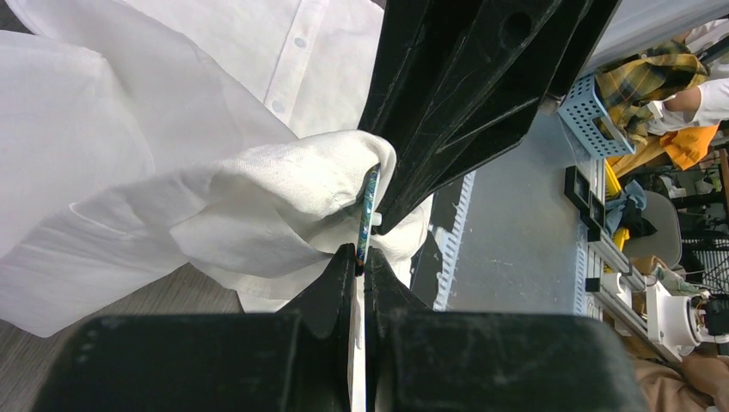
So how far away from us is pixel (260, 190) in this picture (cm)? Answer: 12.3
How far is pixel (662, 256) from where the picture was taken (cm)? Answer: 133.1
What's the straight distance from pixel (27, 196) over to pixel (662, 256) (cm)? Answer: 170.6
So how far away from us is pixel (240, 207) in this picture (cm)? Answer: 13.0
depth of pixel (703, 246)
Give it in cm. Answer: 309.0
